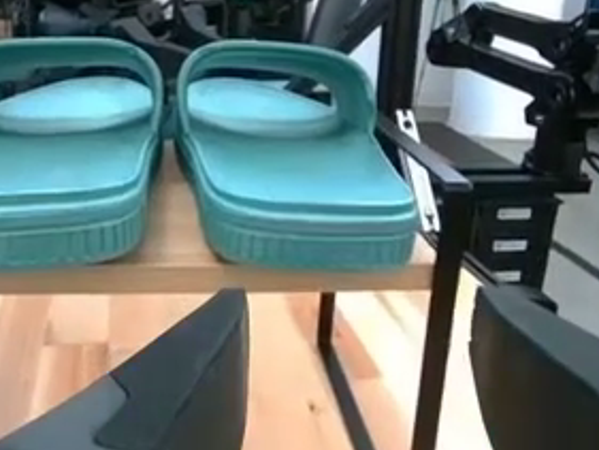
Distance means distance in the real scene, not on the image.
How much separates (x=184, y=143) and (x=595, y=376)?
28.9 centimetres

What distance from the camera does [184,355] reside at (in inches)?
3.11

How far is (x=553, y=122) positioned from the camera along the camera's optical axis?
35.80 inches

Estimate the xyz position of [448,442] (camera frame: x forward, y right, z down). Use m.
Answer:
(0.414, 0.089, 0.129)

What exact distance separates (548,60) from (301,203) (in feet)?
2.62

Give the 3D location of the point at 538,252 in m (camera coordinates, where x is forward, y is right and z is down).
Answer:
(0.924, 0.319, 0.036)

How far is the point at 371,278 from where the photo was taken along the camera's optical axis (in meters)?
0.27

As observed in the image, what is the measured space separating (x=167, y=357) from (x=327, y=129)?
29.2cm

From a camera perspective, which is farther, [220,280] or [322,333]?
[322,333]

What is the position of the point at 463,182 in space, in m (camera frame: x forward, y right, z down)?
(0.281, 0.067, -0.018)

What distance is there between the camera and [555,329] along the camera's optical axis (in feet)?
0.29

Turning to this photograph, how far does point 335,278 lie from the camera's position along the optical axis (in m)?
0.27

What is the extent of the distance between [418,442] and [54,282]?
169 millimetres

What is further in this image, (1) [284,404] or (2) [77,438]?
(1) [284,404]

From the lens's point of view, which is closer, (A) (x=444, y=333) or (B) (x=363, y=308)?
(A) (x=444, y=333)

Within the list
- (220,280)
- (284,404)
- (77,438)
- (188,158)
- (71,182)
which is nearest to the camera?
(77,438)

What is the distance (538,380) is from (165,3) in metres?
0.58

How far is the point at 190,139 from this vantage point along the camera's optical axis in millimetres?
330

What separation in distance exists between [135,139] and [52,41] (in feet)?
0.24

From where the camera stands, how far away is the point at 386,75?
0.80 m

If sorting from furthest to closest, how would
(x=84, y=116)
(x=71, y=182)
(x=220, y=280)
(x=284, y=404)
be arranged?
(x=284, y=404), (x=84, y=116), (x=220, y=280), (x=71, y=182)

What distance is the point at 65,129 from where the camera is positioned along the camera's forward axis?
345mm

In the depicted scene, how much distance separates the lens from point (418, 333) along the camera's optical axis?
531mm
